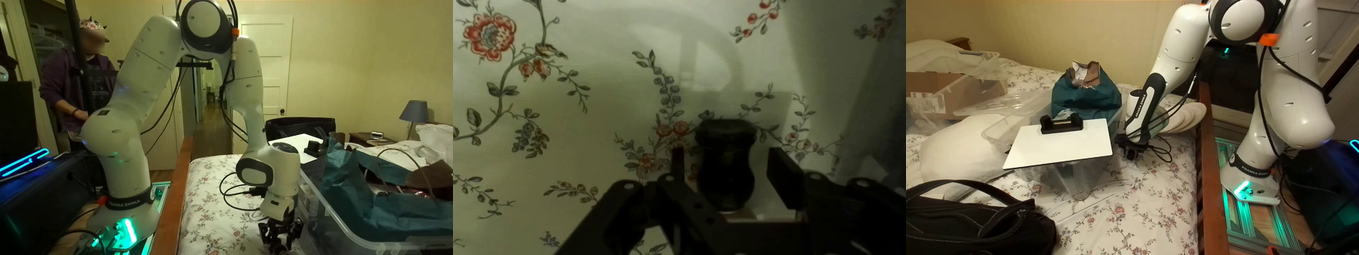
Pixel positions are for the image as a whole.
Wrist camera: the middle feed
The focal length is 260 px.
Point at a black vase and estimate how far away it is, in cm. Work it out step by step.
Pixel: (725, 166)
Edges: (725, 119), (725, 211)
Apparent span = 211 - 119 = 92 px
Actual span ~ 5.9 cm
Distance from the camera = focal length * actual span / apparent span = 260 * 5.9 / 92 = 16.7 cm
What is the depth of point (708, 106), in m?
0.162
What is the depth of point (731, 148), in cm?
15.1
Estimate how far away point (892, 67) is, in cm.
15.7
